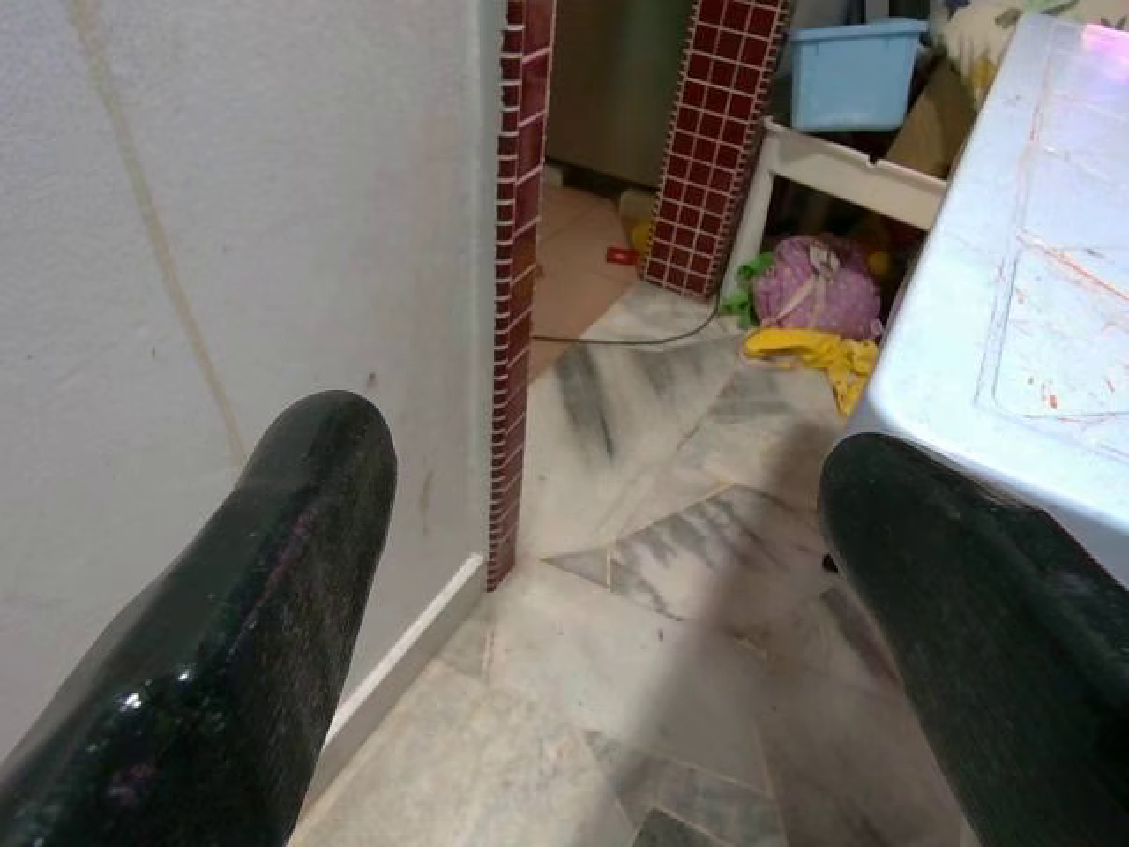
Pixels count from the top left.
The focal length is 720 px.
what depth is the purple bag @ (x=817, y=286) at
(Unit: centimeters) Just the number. 145.2
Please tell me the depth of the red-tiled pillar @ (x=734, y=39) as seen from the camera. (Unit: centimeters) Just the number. 129.3
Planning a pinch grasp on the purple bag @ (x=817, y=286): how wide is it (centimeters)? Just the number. 24.2
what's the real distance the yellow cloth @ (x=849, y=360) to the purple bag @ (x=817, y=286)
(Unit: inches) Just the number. 6.5
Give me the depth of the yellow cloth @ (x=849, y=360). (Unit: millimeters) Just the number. 1451
